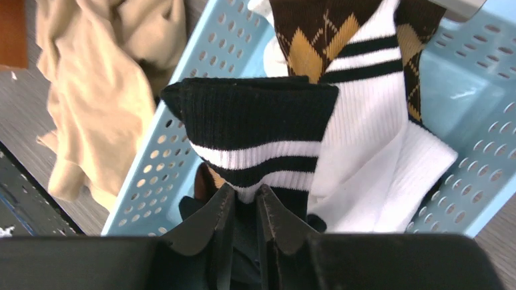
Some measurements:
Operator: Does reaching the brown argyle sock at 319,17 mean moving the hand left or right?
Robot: Right
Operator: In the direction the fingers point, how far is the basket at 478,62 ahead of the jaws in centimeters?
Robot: About 8.6 centimeters
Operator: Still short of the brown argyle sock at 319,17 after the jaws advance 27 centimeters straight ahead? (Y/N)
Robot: N
